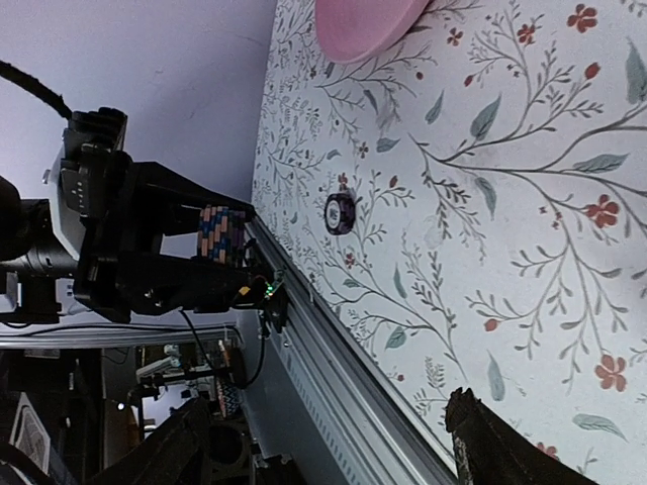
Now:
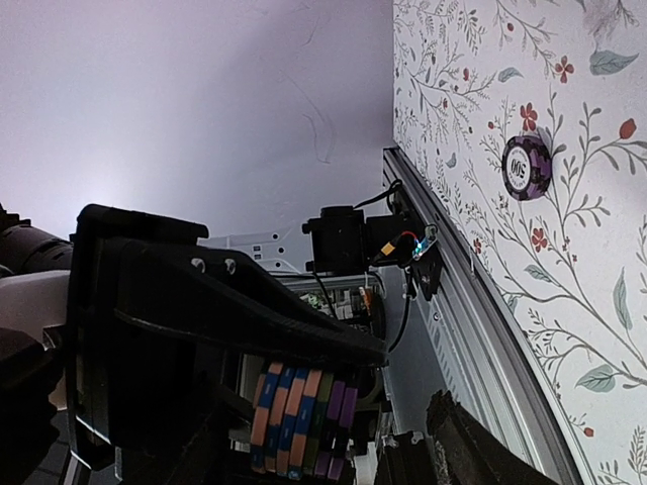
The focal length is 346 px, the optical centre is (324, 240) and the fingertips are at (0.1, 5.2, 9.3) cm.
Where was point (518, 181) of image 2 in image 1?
[333, 222]
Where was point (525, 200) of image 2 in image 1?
[339, 235]
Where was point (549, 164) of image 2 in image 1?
[353, 209]
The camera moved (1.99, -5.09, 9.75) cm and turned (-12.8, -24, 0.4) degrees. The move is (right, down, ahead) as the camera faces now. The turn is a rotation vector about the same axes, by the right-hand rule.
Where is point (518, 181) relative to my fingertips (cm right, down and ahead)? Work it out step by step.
Match in image 1: (333, 222)
Lens distortion: too large to triangulate
Estimated depth ≈ 18.6 cm
Right of the camera ≈ 11.8 cm
Down from the camera ≈ -3.6 cm
Offset = (right, down, depth) - fingertips = (11.8, -3.6, 18.6) - (0.1, 5.2, 9.3) = (11.7, -8.8, 9.3) cm
Between the fingers? no
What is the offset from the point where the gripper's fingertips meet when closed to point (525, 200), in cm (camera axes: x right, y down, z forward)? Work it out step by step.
Match in image 1: (339, 235)
Lens distortion: too large to triangulate
Estimated depth ≈ 18.4 cm
Right of the camera ≈ 12.1 cm
Down from the camera ≈ -2.4 cm
Offset = (right, down, depth) - fingertips = (12.1, -2.4, 18.4) - (0.1, 5.2, 9.3) = (12.0, -7.6, 9.1) cm
Between the fingers? no
